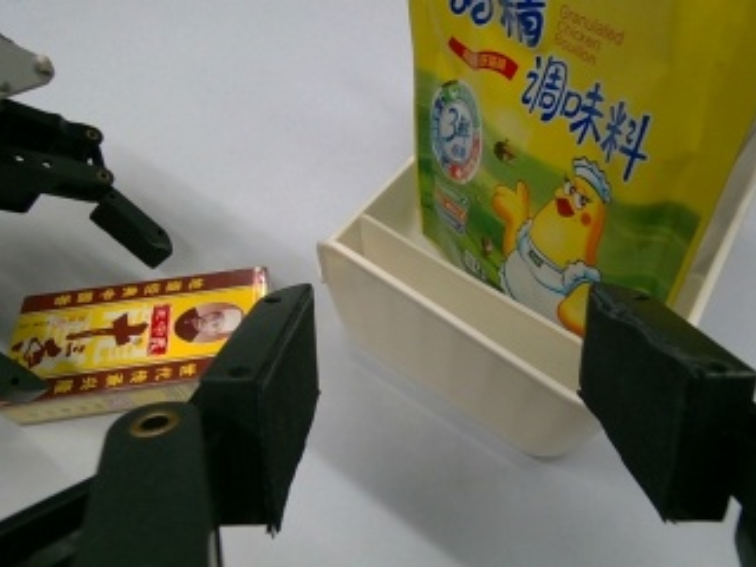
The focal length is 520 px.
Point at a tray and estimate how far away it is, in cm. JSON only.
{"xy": [461, 343], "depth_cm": 17.2}
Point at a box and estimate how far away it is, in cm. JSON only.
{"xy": [128, 339], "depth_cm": 23.8}
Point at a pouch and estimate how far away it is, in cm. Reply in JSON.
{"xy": [568, 142], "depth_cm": 16.6}
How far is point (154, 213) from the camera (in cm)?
31.3
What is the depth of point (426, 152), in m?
0.252
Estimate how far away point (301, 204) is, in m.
0.318
